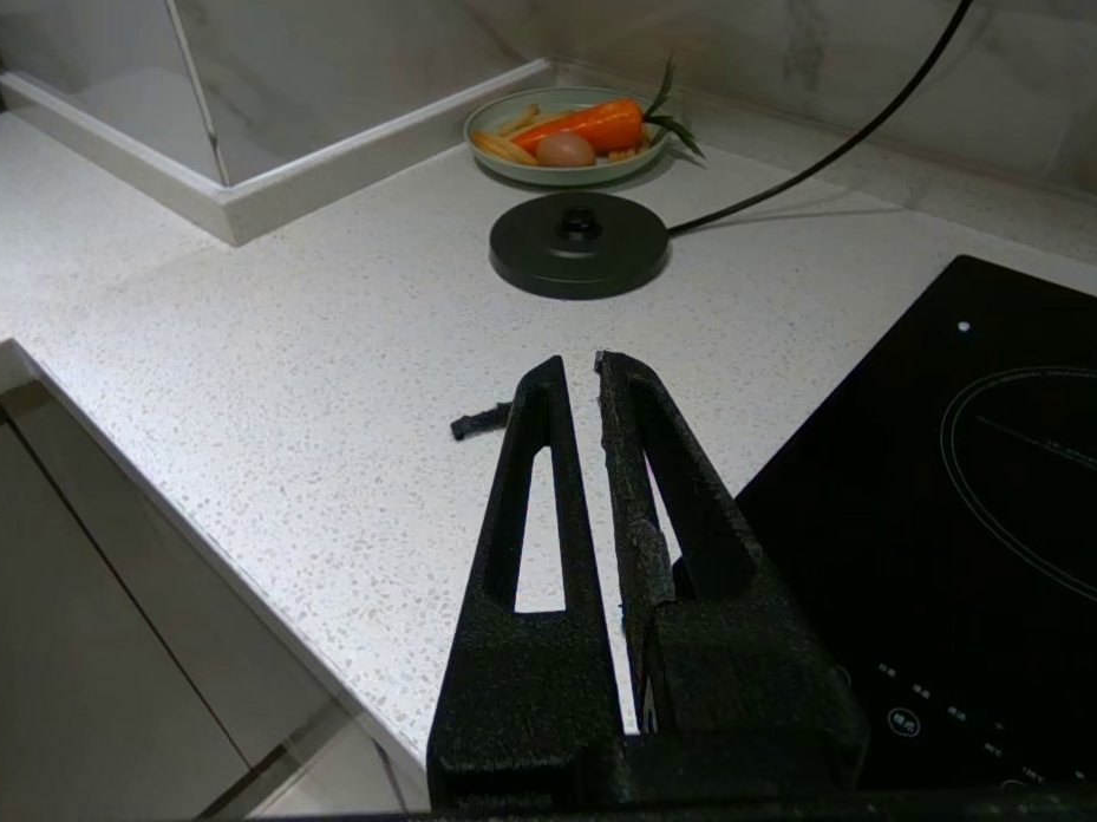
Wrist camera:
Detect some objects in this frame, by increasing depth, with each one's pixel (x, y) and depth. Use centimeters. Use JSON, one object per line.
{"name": "black plastic part", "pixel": [482, 422], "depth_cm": 45.9}
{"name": "black plastic part", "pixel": [576, 245], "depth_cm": 58.3}
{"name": "brown egg", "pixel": [566, 149], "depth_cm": 67.2}
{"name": "orange carrot", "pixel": [616, 124], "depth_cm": 69.6}
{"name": "green plate", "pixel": [494, 115], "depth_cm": 76.8}

